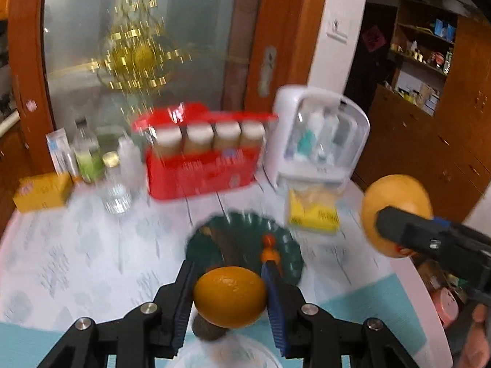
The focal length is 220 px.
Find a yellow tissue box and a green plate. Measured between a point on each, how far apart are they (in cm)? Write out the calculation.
Yellow tissue box: pixel (314, 216), depth ~ 50.2 cm
Green plate: pixel (240, 230), depth ~ 50.4 cm
Difference across the image ~ 18.1 cm
Depth difference = 50.4 - 50.2 = 0.2 cm
Straight-line distance = sqrt(difference across the image**2 + depth difference**2) = sqrt(18.1**2 + 0.2**2) = 18.1 cm
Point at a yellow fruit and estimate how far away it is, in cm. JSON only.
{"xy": [230, 296], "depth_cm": 9.3}
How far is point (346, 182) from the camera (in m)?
0.613
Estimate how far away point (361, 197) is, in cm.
67.8
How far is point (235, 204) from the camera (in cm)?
57.8
